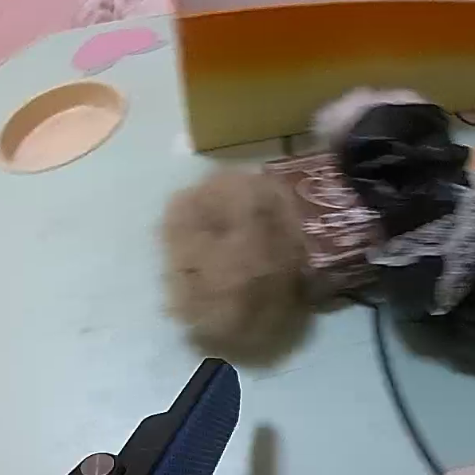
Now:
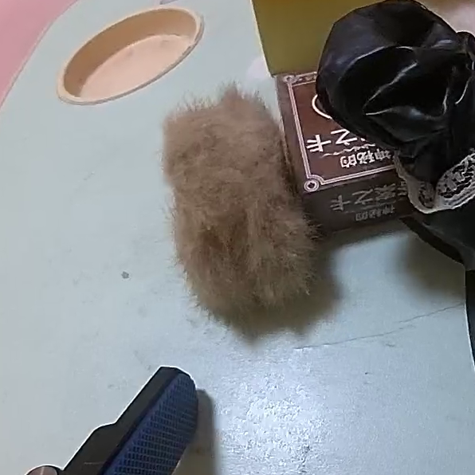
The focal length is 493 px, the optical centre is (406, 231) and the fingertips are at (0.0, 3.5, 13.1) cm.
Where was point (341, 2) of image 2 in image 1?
[267, 88]
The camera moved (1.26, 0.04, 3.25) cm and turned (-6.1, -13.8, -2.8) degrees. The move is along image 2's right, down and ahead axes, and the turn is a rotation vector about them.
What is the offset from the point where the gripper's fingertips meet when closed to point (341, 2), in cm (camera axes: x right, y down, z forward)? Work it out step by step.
In image 1: (267, 88)
Lens distortion: too large to triangulate
Estimated depth: about 16.0 cm
Right of the camera: about -2.3 cm
Down from the camera: about -8.1 cm
Offset = (right, down, depth) - fingertips = (-2.3, -8.1, 16.0) - (0.0, 3.5, 13.1) = (-2.3, -11.6, 2.9) cm
Between the fingers? no
